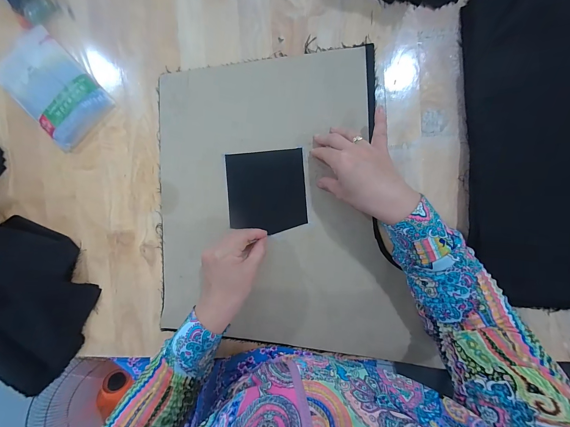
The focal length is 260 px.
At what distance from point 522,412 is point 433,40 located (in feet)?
1.393

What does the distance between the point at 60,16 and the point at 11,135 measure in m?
0.208

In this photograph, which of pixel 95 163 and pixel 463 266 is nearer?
pixel 463 266

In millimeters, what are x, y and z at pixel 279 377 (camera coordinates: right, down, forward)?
(-6, 168, 268)

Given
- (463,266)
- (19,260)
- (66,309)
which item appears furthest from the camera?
(66,309)

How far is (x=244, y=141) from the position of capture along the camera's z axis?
382mm

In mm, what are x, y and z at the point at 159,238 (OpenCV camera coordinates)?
(-196, 38, 402)

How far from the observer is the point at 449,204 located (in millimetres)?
367

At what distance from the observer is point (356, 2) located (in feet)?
1.190

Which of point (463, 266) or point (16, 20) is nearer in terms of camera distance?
point (463, 266)

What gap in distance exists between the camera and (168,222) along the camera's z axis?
399 mm

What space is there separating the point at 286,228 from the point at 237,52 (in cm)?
27.1

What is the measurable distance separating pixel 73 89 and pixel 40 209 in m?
0.201

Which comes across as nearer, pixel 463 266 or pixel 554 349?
pixel 463 266

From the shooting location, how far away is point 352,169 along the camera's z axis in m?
0.293

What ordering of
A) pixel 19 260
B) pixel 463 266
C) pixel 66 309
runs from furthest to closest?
pixel 66 309
pixel 19 260
pixel 463 266

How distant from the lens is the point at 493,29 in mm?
326

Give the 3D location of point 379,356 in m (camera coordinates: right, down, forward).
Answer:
(0.134, 0.203, 0.375)

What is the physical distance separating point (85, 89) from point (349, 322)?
527 millimetres

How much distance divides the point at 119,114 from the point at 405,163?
44.0 cm

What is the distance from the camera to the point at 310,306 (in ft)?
1.271

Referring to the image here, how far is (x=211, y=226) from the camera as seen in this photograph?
39.0 centimetres

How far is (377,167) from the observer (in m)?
0.291
